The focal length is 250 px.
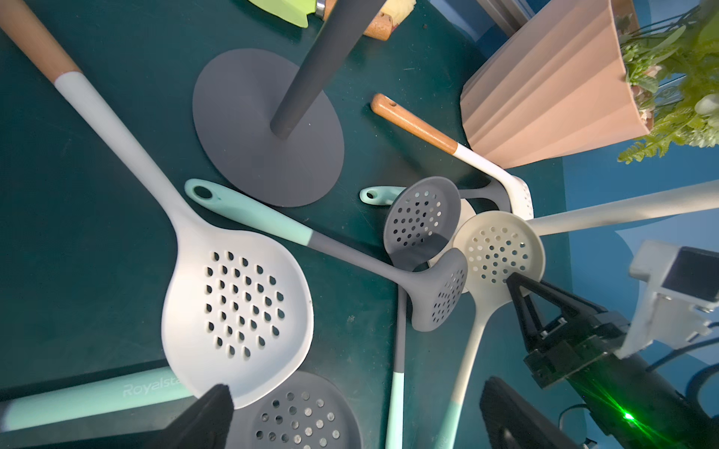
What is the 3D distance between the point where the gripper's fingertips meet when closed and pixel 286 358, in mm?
84

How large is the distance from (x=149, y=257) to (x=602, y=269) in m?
0.824

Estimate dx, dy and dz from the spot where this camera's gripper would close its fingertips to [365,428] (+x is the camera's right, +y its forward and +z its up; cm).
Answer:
(1.1, 16.3, -12.8)

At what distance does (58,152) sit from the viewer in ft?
0.514

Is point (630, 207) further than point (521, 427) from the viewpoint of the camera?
Yes

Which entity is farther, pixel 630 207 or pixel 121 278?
pixel 630 207

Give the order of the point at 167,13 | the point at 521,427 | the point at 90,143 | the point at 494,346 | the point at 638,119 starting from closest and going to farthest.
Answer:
the point at 521,427 → the point at 90,143 → the point at 167,13 → the point at 638,119 → the point at 494,346

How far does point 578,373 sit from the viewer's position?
0.209m

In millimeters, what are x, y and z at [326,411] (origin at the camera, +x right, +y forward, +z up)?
(-22, 192, -121)

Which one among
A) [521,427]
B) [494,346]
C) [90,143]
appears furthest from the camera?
[494,346]

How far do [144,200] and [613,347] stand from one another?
364mm

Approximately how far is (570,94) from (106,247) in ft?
1.476

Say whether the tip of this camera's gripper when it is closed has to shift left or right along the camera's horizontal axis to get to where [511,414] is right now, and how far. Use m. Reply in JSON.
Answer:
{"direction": "right", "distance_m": 0.047}

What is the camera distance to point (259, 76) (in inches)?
8.93

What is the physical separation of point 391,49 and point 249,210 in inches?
11.42

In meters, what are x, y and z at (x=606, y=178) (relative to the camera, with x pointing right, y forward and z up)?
(0.598, 0.598, 0.145)

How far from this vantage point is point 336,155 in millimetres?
265

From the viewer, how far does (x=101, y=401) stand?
15.2 centimetres

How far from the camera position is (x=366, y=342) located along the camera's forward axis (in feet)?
0.881

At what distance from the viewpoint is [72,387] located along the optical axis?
150 millimetres

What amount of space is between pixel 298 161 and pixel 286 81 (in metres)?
0.073

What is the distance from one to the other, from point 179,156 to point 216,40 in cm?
10.3

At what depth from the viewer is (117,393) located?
15.6 centimetres

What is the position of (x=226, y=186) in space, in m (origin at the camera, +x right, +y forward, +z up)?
(-0.106, 0.208, 0.044)

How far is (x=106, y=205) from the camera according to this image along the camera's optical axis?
0.166m

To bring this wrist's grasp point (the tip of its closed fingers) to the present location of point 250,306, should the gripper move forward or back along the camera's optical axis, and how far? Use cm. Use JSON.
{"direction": "forward", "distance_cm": 8.9}

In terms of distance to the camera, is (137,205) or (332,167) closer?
(137,205)
